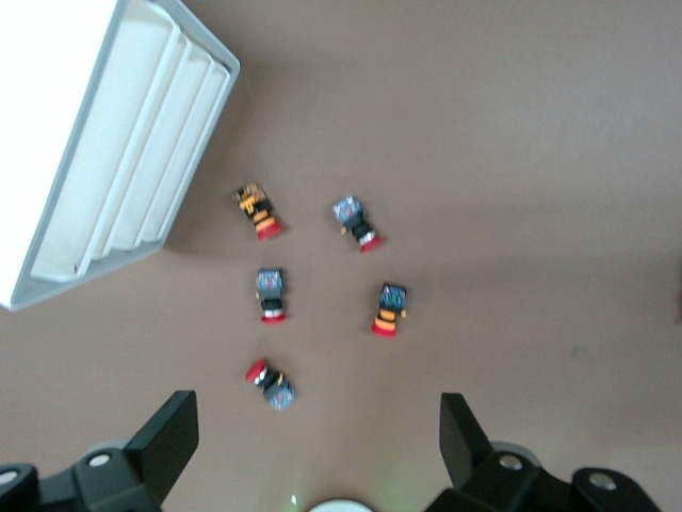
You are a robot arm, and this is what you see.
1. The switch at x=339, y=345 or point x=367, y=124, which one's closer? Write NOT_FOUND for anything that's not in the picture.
NOT_FOUND
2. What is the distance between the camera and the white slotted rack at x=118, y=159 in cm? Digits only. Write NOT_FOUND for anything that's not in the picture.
39.4
